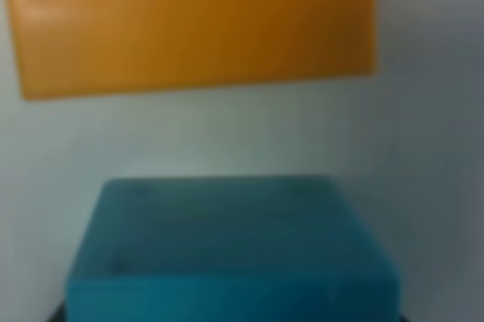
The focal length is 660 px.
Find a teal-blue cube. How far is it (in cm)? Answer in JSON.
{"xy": [240, 295], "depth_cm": 8.4}
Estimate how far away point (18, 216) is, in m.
0.118
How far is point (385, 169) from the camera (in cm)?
11.8
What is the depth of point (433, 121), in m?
0.117
